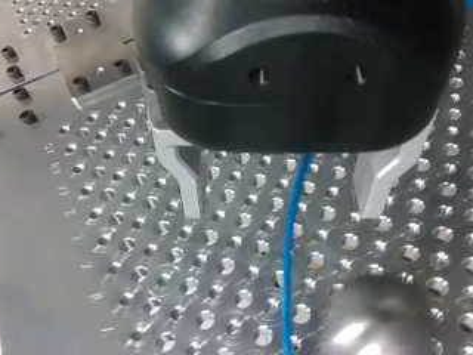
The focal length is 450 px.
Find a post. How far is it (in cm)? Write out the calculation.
Location: (373, 317)
Endpoints: (328, 315), (426, 315)
Apparent span = 426 - 328 = 98 px
Actual span: about 4.3 cm
Distance = focal length * actual span / apparent span = 450 * 4.3 / 98 = 19.7 cm
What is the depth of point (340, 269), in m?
0.218
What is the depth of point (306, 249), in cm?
22.7
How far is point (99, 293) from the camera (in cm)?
22.8
